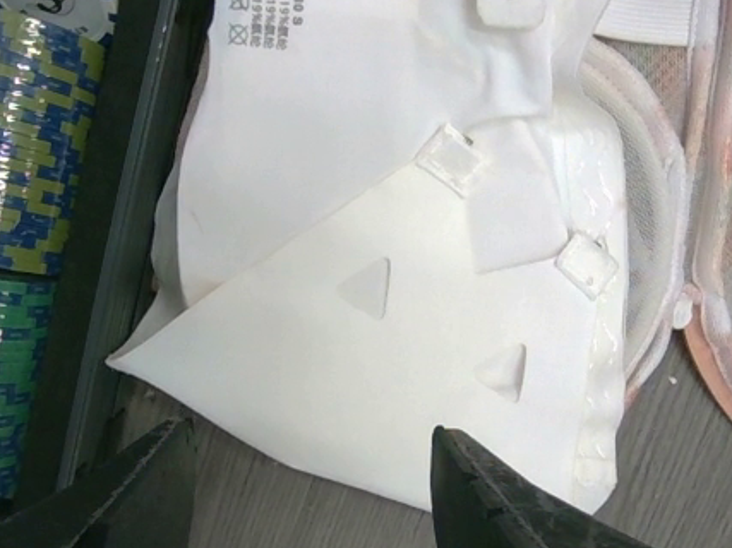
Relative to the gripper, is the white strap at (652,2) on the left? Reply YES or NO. NO
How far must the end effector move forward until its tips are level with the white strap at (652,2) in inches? About 5.8 in, forward only.
